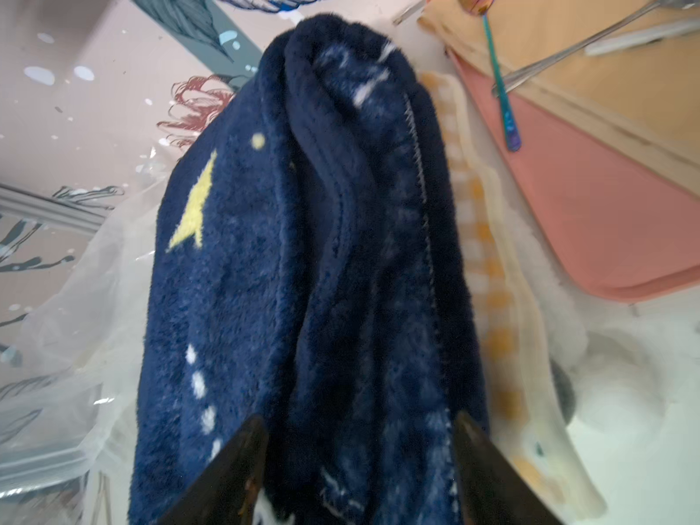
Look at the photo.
Is it the case that the point at x=698, y=405 lies farther from the camera than the point at x=630, y=73? (yes/no)
=> no
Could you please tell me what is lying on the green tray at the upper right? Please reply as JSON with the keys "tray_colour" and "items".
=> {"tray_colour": "pink, not green", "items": ["tan sheet or board", "thin metallic utensils"]}
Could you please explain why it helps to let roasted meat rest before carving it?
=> Resting lets the juices settle back into the meat, so less is lost when it is cut.
Depth estimate for the blanket located at x=228, y=273, please. Answer in cm.
=> 18.0 cm
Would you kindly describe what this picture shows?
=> A folded piece of plush fabric lies on top of a yellow and white checked cloth on a white surface, with a pink tray holding some utensils at the upper right, clear plastic on the left and the dark gripper fingers at the bottom.
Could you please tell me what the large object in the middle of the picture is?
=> It is a folded, fuzzy dark blue cloth, like a blanket or towel.
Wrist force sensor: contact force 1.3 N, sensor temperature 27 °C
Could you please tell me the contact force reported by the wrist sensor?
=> 1.3 N
So how far away from us is the pale checked cloth located at x=483, y=253 in this picture (cm)?
=> 17.6 cm
